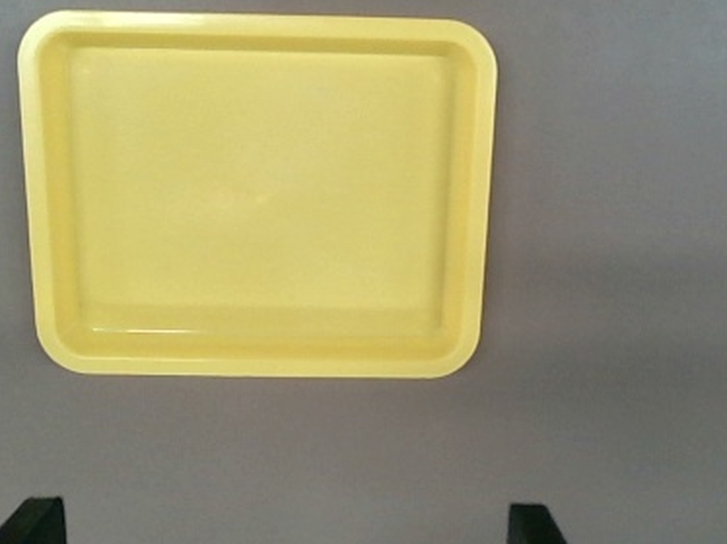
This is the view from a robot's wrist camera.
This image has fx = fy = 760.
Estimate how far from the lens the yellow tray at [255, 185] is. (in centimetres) Estimated at 56.8 centimetres.
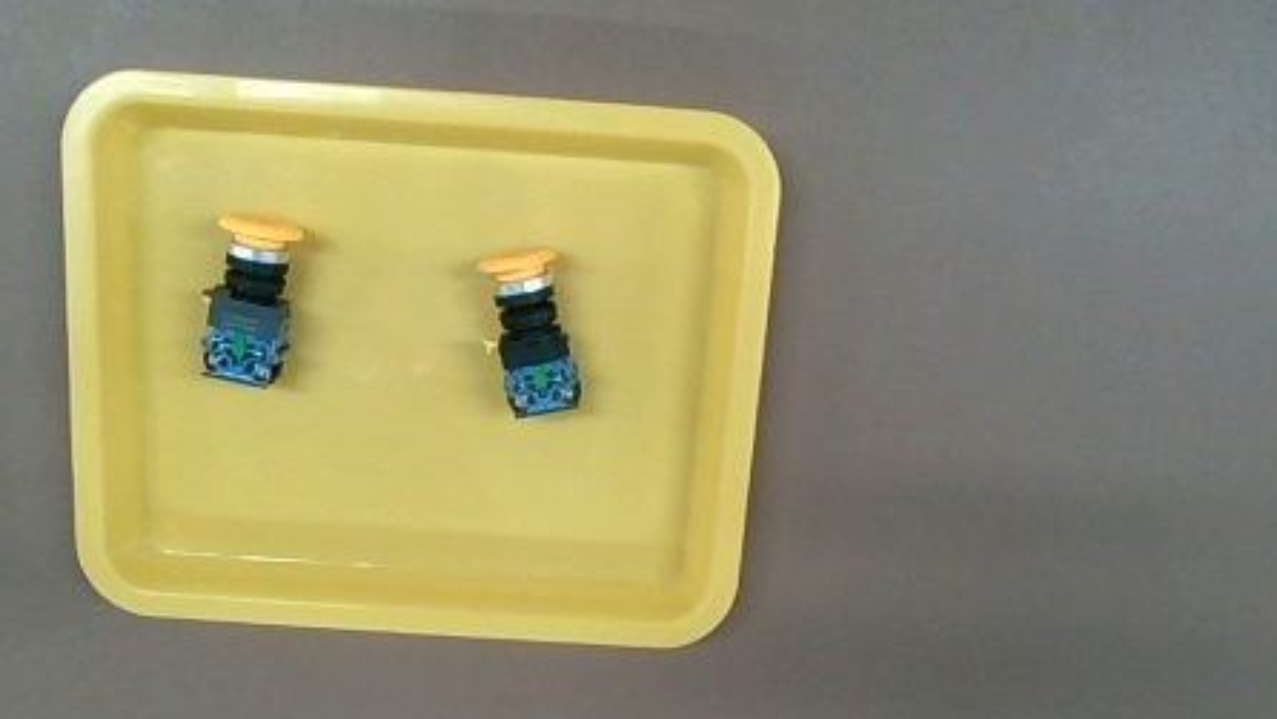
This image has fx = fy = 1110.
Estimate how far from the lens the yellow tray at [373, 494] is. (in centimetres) Estimated at 57.7 centimetres.
